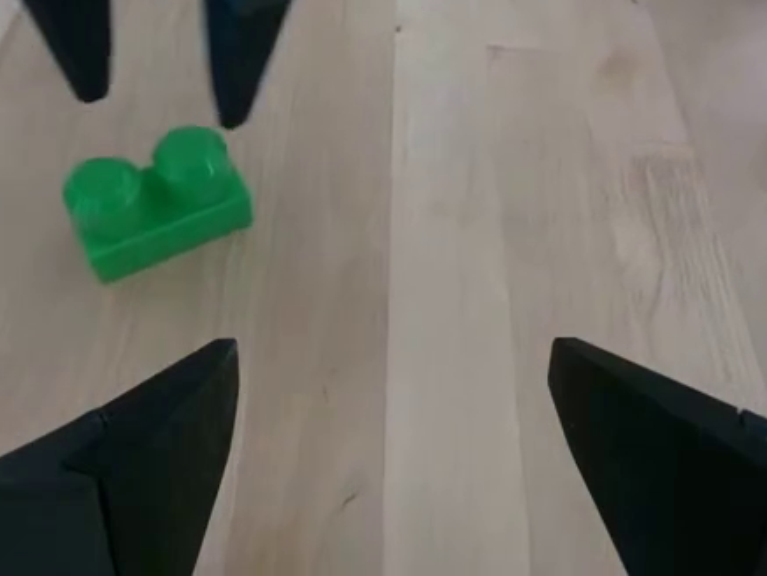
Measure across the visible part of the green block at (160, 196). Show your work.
Real span ~ 5.8 cm
Opposite edges: (76, 229), (233, 168)
Span in pixels = sqrt((233 - 76)**2 + (229 - 168)**2) = 168 px
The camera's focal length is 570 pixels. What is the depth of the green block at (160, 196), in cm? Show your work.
Depth = focal length * real span / span in pixels = 570 * 5.8 / 168 = 19.7 cm
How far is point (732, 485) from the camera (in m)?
0.06
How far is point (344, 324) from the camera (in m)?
0.21
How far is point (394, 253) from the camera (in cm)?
22.4
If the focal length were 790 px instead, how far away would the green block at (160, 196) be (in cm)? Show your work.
Depth = focal length * real span / span in pixels = 790 * 5.8 / 168 = 27.3 cm
